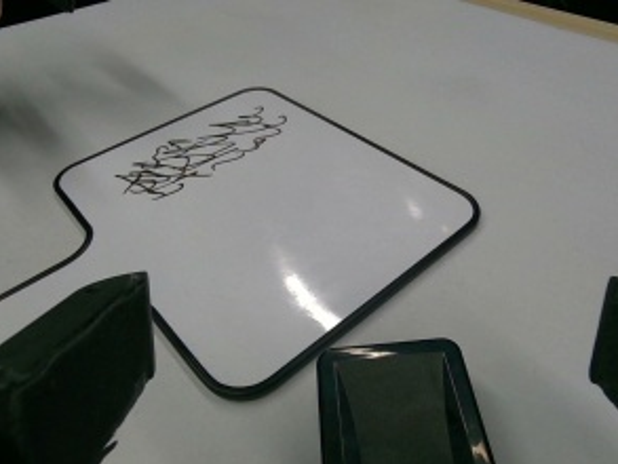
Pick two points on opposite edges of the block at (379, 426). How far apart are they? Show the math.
True size ≈ 4.8 cm
Opposite edges: (322, 430), (482, 421)
Size in pixels = √((482 - 322)² + (430 - 421)²) = 160 px
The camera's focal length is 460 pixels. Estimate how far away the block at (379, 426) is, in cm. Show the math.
Distance = focal length · true size / size in pixels = 460 · 4.8 / 160 = 13.8 cm
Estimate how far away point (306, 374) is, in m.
0.18
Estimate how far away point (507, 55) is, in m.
0.36
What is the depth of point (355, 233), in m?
0.23
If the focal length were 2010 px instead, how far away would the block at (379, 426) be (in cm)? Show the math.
Distance = focal length · true size / size in pixels = 2010 · 4.8 / 160 = 60.3 cm
